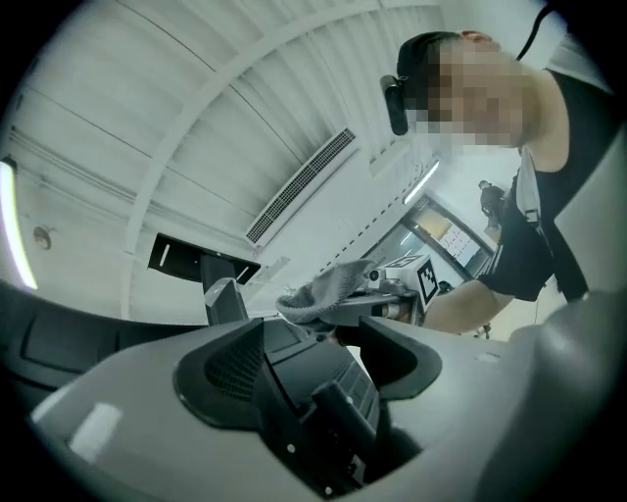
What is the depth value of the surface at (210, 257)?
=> The range from the camera to the surface at (210, 257) is 273 mm.
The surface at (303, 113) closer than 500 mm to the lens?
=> no
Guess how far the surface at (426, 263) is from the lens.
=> The depth of the surface at (426, 263) is 186 mm.
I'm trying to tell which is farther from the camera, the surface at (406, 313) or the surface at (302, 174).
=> Between the surface at (406, 313) and the surface at (302, 174), the one lying at greater depth is the surface at (302, 174).
